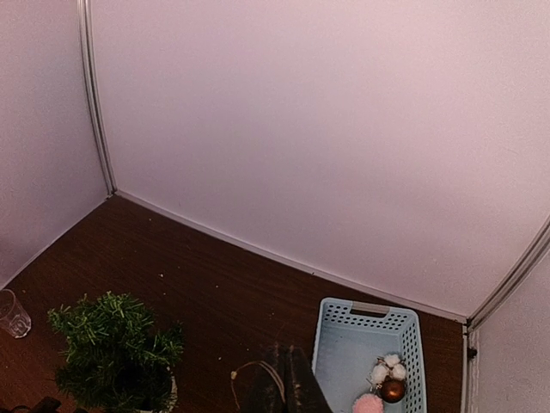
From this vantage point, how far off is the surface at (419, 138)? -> Roughly 18.4 inches
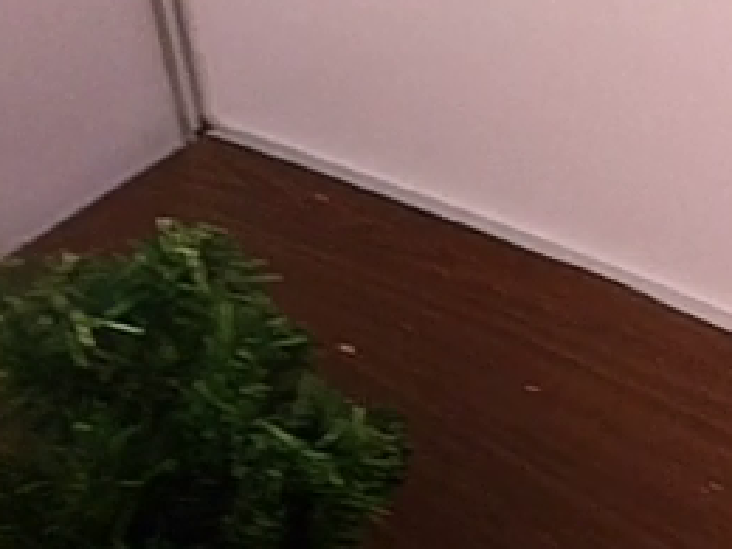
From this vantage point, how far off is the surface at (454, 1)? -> Roughly 28.8 inches
